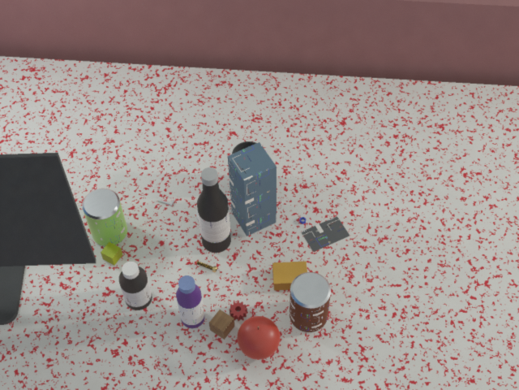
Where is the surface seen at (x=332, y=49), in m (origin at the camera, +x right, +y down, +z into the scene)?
(0.171, -0.337, 1.887)

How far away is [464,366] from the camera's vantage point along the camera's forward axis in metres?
1.503

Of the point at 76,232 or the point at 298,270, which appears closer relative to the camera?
the point at 76,232

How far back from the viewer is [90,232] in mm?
1680

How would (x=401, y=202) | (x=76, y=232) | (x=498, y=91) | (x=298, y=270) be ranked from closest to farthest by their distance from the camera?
1. (x=76, y=232)
2. (x=298, y=270)
3. (x=401, y=202)
4. (x=498, y=91)

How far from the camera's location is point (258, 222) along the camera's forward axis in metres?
1.648

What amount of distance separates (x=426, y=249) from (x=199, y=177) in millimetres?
506

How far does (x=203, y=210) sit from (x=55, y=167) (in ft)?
1.100

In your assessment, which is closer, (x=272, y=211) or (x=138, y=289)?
(x=138, y=289)

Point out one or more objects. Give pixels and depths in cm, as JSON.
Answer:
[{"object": "can", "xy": [309, 301], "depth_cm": 146.0}, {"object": "box", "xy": [253, 188], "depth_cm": 154.4}]

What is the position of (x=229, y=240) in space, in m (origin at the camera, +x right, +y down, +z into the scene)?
(-0.062, 0.091, 1.640)

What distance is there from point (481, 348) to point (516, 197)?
36.8 centimetres

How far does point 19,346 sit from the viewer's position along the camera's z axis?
1537 mm

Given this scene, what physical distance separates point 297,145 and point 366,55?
0.284 metres

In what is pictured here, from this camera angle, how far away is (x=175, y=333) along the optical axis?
1.548 metres

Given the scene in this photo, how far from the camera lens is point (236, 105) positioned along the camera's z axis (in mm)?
1872

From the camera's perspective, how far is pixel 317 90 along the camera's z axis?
1894 millimetres

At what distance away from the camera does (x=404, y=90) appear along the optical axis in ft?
6.202
